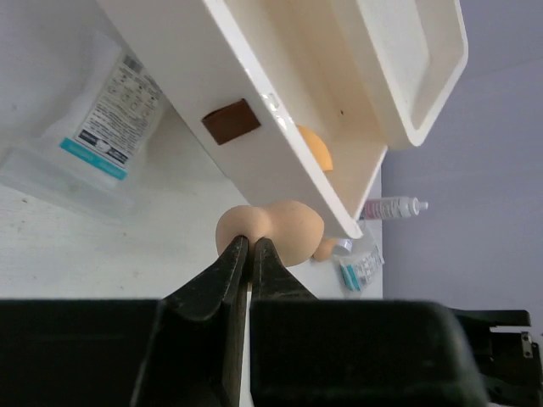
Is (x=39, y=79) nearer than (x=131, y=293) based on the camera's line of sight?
Yes

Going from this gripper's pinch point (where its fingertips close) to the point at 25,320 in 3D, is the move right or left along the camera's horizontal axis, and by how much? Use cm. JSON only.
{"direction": "left", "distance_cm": 1.8}

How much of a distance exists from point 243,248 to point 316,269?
0.505m

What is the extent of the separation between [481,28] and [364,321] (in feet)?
2.779

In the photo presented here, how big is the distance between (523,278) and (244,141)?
0.764 m

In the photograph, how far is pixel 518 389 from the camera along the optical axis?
40.6 cm

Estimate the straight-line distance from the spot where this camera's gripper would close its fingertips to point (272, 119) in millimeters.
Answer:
87

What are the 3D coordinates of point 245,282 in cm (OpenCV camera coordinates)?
(-0.7, 2.8, 12.4)

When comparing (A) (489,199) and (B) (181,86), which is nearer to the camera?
(B) (181,86)

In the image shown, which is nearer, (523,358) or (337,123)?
(337,123)

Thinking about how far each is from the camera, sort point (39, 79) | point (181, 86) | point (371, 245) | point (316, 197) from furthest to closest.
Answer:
1. point (371, 245)
2. point (39, 79)
3. point (316, 197)
4. point (181, 86)

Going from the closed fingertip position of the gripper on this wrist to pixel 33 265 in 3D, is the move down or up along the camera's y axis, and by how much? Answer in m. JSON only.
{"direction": "down", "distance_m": 0.035}

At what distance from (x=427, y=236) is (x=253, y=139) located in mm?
750

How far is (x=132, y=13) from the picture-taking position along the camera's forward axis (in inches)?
7.50

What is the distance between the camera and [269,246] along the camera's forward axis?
12.8cm

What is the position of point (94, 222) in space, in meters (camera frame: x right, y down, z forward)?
(-0.170, 0.016, 0.329)

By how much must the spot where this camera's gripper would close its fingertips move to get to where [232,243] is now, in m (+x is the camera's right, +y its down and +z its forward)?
(-0.007, -0.002, -0.017)

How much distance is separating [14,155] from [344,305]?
0.322 meters

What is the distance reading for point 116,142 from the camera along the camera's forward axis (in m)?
0.307

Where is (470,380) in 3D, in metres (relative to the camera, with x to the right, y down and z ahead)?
(0.018, 0.015, 0.029)

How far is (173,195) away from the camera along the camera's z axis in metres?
0.400

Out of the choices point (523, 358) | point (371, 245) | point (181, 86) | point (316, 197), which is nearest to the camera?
point (181, 86)

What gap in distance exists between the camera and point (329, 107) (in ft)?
1.118

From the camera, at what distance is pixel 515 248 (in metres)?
0.718

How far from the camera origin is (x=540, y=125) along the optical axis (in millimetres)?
722

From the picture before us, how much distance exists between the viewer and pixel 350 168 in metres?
0.311

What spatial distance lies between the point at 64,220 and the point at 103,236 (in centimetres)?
3.9
